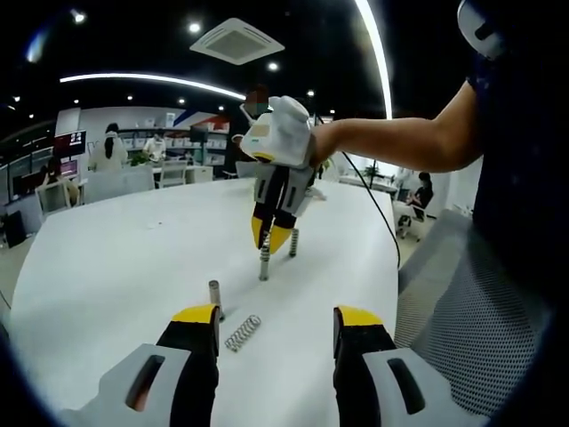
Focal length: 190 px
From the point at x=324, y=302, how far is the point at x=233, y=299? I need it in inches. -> 5.2 in
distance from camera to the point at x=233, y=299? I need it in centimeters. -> 24.1 cm
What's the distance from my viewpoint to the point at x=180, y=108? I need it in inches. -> 155.4 in
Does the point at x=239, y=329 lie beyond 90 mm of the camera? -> yes
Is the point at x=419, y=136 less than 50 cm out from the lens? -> yes
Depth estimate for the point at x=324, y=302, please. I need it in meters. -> 0.250 m
